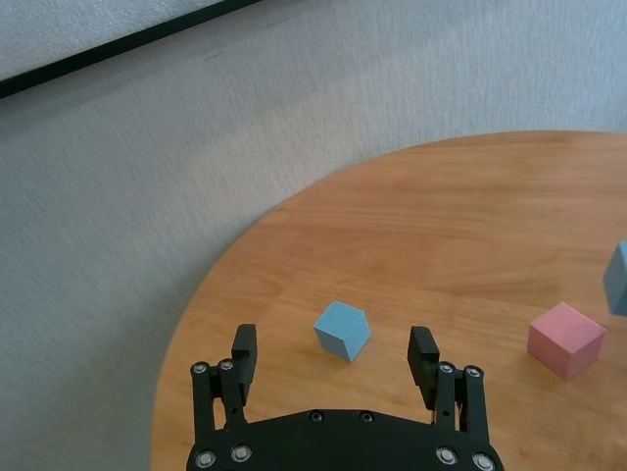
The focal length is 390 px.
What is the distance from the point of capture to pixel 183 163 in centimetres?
45.1

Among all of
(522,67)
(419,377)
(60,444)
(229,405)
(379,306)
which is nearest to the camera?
(229,405)

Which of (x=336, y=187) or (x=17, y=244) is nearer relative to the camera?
(x=17, y=244)

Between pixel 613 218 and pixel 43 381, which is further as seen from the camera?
pixel 43 381

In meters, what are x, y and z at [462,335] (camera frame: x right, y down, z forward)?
(0.119, 0.074, 0.297)

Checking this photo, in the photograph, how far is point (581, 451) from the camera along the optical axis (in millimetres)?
217

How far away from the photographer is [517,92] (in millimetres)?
738

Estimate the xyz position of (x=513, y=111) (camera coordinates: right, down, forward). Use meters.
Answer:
(0.405, -0.253, 0.754)

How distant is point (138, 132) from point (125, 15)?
0.113 metres

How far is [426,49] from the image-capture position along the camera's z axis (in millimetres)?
581

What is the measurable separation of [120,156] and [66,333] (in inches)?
8.67

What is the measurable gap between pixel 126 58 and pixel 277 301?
0.936ft

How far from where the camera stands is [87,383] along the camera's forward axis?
1.597ft

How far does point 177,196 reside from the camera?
0.463 metres

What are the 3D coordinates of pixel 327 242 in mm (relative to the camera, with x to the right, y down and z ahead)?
(21, 4, 440)

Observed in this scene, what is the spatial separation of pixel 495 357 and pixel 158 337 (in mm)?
419

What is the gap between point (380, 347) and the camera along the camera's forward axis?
30.9cm

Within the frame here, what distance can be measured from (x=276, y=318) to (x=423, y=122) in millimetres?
438

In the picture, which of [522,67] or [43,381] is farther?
[522,67]

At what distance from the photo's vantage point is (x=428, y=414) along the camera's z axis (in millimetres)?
256

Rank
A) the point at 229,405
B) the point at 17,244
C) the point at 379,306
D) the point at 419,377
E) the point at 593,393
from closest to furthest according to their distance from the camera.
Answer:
the point at 229,405
the point at 419,377
the point at 593,393
the point at 379,306
the point at 17,244

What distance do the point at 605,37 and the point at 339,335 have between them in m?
0.972

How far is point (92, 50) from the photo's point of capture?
33.7cm
